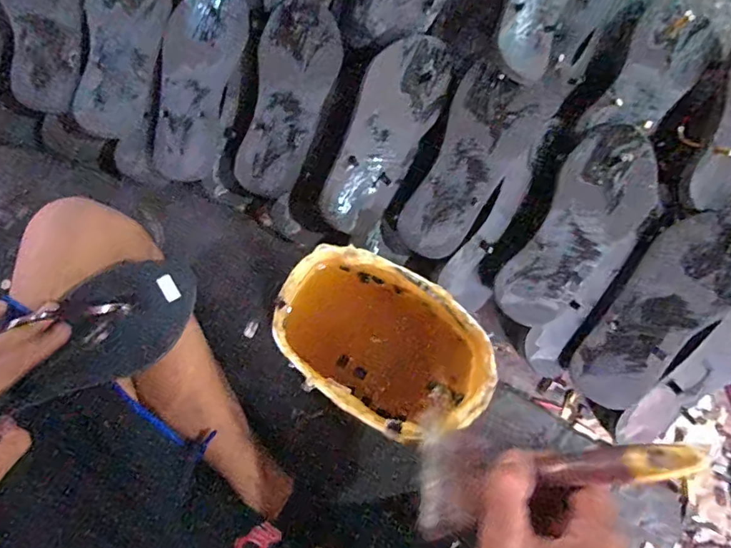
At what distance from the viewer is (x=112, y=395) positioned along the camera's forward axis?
416 mm

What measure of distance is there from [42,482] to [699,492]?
24.60 inches

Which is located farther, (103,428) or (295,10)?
(295,10)

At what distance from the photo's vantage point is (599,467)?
325 mm

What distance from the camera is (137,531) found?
406 mm

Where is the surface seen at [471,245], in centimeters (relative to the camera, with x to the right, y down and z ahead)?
(11.3, -3.1, 54.2)

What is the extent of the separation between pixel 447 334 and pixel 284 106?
0.303 m

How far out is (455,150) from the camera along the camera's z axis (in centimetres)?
53.8

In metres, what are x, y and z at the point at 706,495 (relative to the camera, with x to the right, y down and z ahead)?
(0.351, 0.229, 0.545)

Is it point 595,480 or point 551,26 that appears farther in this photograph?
point 551,26

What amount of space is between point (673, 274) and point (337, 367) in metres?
0.359

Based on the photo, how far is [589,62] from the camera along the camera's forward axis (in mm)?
593

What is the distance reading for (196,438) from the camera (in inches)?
17.96

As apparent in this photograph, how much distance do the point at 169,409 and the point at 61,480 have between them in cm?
9.8

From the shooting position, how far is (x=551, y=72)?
550 millimetres

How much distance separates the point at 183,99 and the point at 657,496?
0.668 metres

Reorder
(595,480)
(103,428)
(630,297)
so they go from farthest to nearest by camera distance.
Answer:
(630,297)
(103,428)
(595,480)

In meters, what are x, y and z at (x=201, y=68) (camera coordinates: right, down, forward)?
(-0.194, -0.242, 0.553)

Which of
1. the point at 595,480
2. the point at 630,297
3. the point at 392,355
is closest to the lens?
the point at 595,480

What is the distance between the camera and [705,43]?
57.4 cm

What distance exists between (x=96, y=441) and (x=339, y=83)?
1.417 feet

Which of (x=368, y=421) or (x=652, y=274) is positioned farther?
(x=652, y=274)

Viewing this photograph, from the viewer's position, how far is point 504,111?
544 mm
